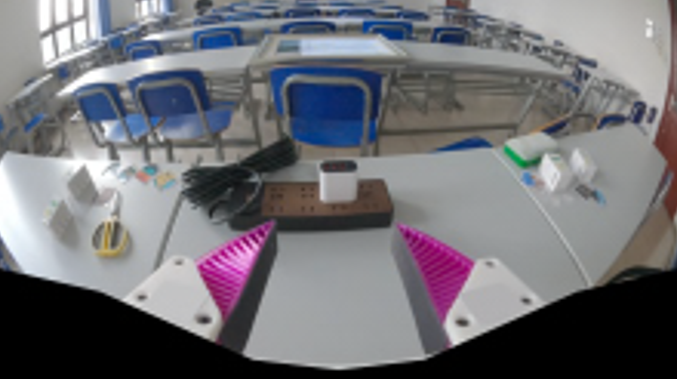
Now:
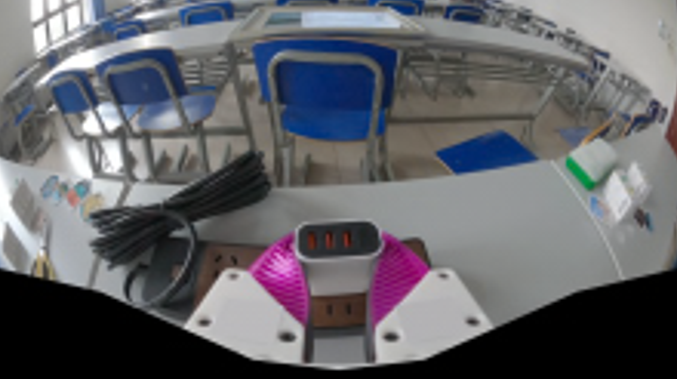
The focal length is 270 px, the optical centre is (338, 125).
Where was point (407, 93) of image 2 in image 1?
[399, 109]
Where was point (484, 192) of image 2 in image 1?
[431, 164]
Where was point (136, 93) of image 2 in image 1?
[165, 107]
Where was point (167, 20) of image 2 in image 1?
[181, 41]
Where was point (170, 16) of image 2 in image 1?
[183, 38]
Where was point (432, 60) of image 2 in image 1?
[422, 78]
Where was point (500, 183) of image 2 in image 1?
[444, 159]
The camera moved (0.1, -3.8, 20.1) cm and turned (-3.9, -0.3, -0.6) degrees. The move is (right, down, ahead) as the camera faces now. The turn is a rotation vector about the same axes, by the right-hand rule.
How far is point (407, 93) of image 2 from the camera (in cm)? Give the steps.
Same point in image 1: (399, 109)
Lens distortion: small
Without the rotation = (399, 109) rotated by (3.9, 0.3, 0.6) degrees = (401, 91)
Parallax in x = 401 - 407 = -6 px, too small to triangulate
Estimated depth: about 214.4 cm
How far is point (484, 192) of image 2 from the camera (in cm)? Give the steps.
Same point in image 1: (431, 164)
Lens distortion: too large to triangulate
Estimated depth: about 27.9 cm
